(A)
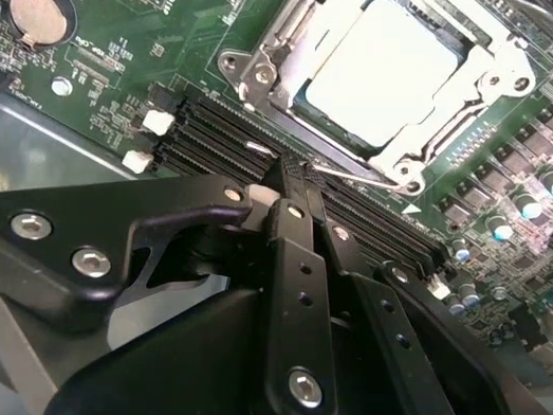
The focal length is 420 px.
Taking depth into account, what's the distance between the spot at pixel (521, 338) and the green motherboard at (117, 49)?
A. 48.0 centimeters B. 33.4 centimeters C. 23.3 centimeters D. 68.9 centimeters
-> C
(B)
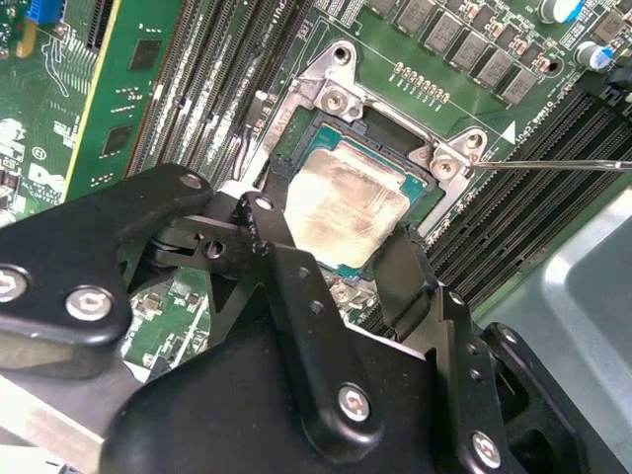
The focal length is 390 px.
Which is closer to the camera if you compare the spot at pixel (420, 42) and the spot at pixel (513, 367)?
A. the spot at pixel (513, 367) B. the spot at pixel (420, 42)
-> A
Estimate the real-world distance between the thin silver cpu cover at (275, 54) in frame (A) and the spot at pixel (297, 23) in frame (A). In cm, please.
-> 1.3 centimeters
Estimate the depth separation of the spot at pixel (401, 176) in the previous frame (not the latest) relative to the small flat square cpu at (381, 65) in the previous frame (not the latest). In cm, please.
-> 2.8 centimeters
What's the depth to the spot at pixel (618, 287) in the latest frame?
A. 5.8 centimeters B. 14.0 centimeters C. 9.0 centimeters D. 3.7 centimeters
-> B
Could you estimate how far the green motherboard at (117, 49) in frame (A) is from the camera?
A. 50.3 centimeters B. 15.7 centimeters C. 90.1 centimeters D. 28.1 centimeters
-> B
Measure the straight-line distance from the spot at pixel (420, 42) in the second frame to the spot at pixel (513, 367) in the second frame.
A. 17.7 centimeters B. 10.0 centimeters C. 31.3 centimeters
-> B
